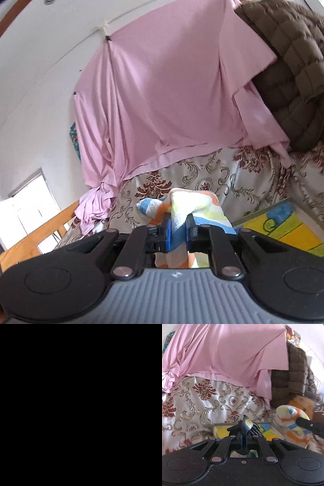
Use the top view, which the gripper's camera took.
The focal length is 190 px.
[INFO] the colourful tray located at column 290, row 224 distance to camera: 32.4 cm
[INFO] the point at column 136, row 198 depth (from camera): 67.4 cm
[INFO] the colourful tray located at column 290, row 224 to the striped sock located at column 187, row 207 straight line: 34.3 cm
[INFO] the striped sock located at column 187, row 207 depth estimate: 13.3 cm
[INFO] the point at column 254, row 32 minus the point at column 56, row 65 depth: -67.5 cm
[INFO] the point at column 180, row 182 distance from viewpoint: 62.8 cm
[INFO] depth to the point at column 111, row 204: 81.1 cm
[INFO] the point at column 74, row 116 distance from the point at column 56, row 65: 50.5 cm
